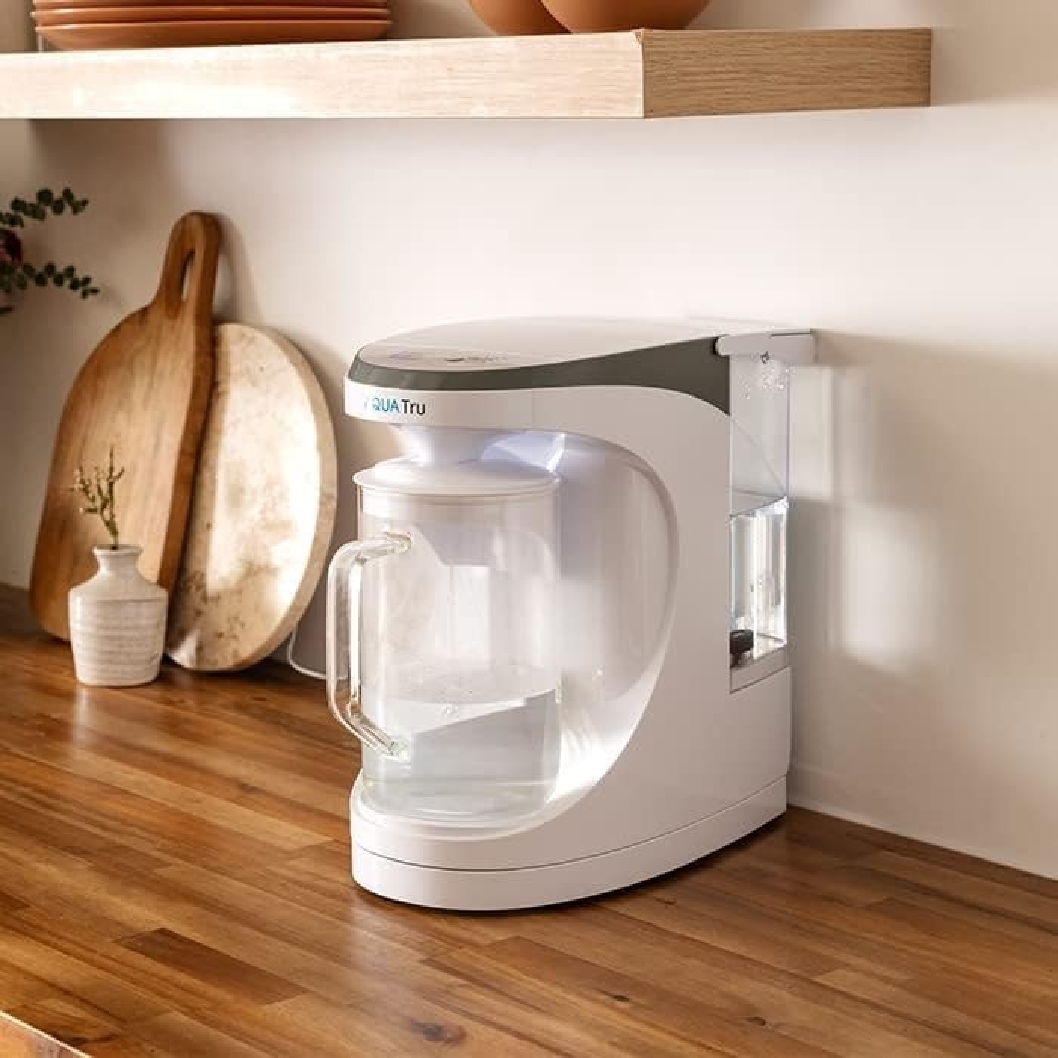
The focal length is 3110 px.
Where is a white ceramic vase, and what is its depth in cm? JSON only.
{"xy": [117, 621], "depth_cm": 230.8}
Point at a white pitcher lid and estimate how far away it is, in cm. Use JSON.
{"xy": [457, 479], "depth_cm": 181.6}
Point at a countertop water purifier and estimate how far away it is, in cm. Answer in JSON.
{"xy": [564, 605], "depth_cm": 186.7}
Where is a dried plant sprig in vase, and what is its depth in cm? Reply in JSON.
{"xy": [100, 494], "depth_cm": 236.4}
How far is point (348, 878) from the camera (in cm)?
189.7
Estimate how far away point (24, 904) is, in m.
1.842
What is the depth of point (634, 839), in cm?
187.4
